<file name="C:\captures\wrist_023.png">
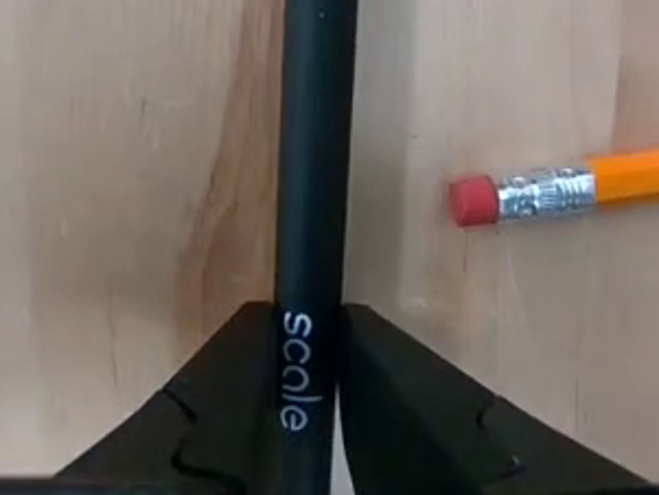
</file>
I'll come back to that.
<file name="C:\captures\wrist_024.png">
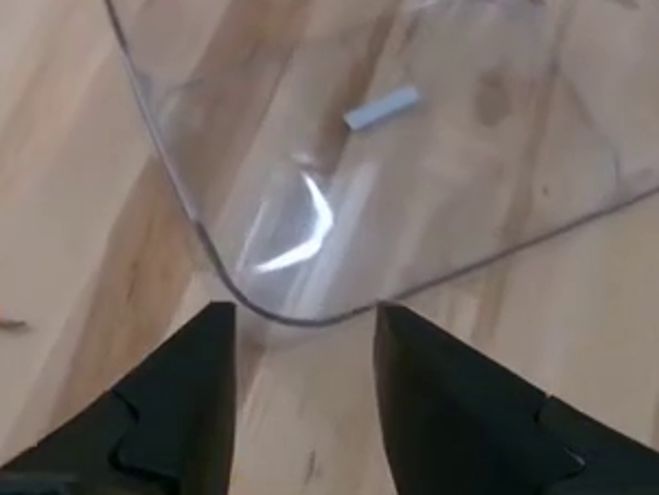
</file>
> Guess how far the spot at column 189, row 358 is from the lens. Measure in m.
0.084 meters
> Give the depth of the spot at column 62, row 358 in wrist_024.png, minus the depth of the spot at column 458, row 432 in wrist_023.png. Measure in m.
0.236 meters
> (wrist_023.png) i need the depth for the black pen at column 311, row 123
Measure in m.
0.093 meters
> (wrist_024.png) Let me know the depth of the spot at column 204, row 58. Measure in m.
0.368 meters
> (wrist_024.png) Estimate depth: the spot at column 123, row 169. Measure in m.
0.339 meters
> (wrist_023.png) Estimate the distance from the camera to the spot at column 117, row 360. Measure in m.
0.107 meters
